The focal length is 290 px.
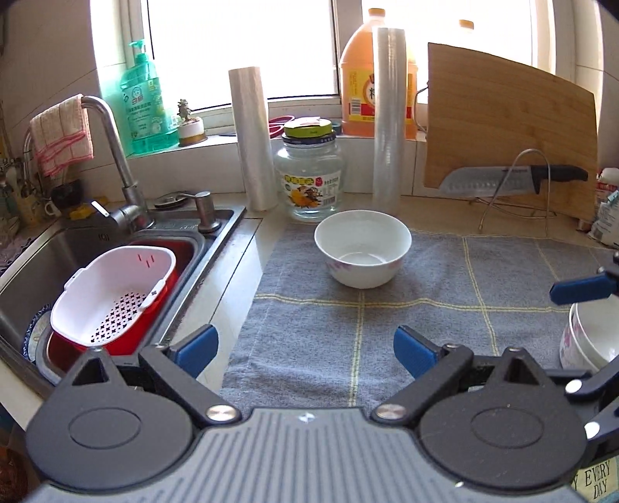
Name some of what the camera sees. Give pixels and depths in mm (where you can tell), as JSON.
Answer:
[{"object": "stacked bowls", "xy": [588, 340]}, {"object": "sink", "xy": [116, 240], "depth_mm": 453}, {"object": "lone floral bowl", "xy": [363, 248], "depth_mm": 367}, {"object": "grey mat", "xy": [444, 310], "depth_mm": 287}, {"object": "jar", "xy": [309, 182], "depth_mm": 409}]

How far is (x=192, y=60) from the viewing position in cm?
53.3

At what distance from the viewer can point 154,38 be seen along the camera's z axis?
1.591 feet

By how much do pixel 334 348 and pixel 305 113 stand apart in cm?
49.3

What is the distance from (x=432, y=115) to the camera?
37.8 cm

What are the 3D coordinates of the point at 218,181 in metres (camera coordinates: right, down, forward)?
(-0.183, -0.161, 0.561)

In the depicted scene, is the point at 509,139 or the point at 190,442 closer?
the point at 190,442

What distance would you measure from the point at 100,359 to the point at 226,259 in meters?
0.326

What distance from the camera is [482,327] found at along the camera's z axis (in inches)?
10.41

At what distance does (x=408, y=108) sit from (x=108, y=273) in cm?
57.2

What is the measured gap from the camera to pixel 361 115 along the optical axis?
17.68 inches

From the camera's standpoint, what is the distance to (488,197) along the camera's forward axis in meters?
0.391

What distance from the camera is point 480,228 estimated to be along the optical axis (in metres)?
0.402

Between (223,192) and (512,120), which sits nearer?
(512,120)

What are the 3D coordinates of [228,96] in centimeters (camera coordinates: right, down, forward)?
(-18.5, -38.4, 58.7)

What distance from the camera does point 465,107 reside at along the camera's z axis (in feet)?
1.174

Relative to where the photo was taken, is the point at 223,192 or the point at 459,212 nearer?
the point at 459,212

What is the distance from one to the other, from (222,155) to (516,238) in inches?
21.86
